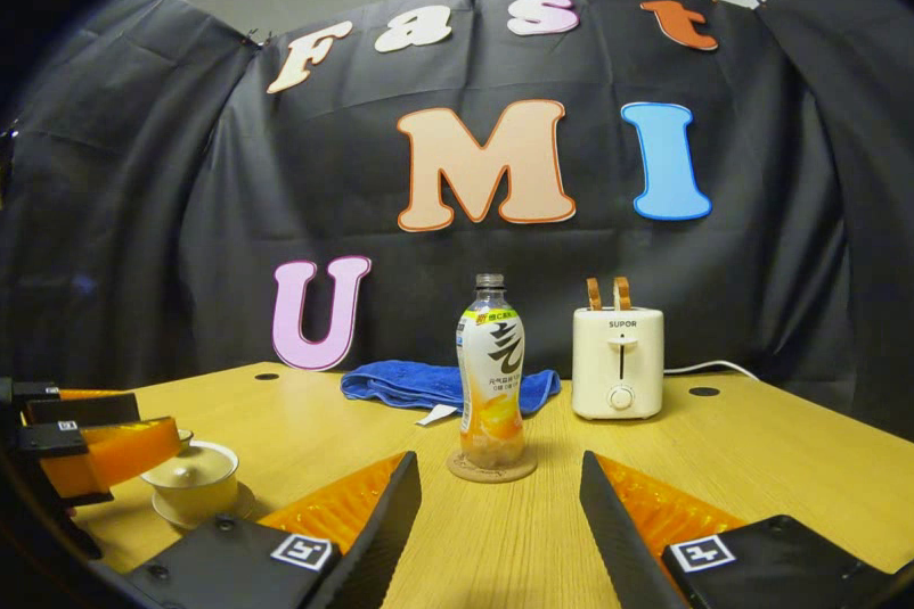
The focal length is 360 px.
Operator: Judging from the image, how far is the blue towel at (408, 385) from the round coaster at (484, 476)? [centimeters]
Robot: Taking depth into account, the blue towel at (408, 385) and the round coaster at (484, 476) are 30.8 centimeters apart.
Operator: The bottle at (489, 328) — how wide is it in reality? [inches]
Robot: Measured across, the bottle at (489, 328) comes to 2.2 inches.
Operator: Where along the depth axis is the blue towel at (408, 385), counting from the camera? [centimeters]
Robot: The camera is separated from the blue towel at (408, 385) by 59.1 centimeters.
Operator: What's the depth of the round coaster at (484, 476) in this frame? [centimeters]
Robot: The depth of the round coaster at (484, 476) is 32.3 centimeters.
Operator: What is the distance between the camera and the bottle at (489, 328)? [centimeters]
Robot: Relative to the camera, the bottle at (489, 328) sits at a depth of 32.1 centimeters.
